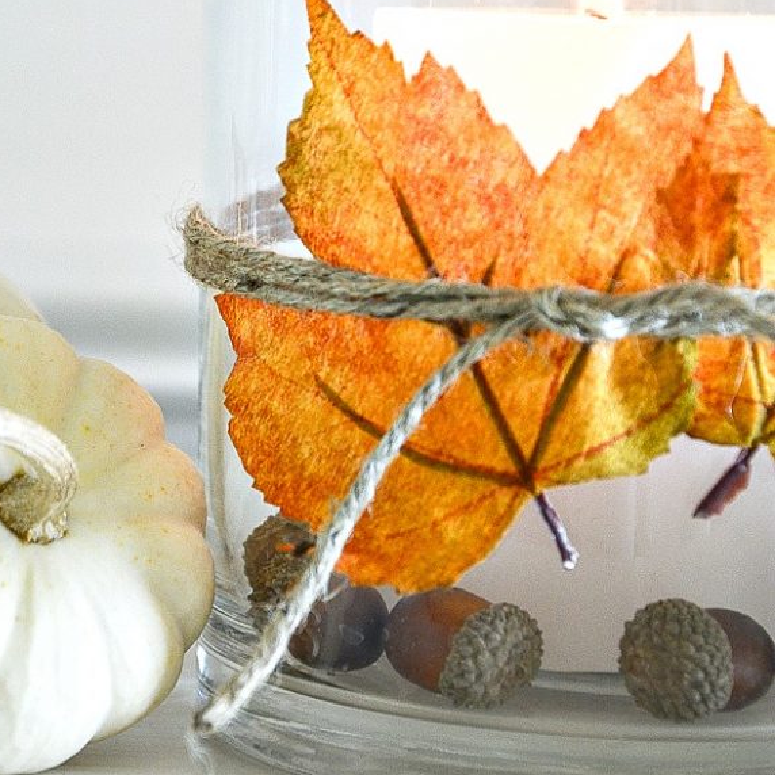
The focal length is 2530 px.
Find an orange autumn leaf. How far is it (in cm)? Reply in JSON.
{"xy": [453, 225], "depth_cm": 38.2}
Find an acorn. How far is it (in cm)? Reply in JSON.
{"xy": [329, 615], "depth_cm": 40.6}
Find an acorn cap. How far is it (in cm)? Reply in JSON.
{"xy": [676, 660], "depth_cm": 38.5}
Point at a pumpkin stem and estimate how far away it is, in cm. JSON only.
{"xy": [33, 481], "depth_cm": 41.1}
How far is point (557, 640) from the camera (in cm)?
39.2
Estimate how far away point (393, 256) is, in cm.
38.7
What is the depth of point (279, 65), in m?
0.41
